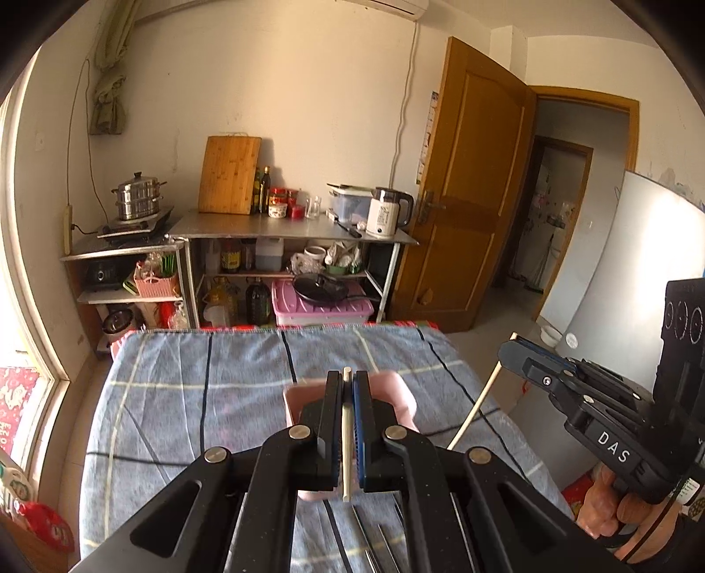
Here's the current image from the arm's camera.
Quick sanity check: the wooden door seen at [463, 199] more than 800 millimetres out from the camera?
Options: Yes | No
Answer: Yes
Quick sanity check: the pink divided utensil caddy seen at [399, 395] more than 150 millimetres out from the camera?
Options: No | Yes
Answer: Yes
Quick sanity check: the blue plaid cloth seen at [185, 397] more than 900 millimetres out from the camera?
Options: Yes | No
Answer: No
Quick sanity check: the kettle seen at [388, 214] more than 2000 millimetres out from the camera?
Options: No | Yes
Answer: No
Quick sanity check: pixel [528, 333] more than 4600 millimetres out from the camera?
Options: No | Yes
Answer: No
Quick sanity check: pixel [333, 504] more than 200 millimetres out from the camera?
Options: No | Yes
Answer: Yes
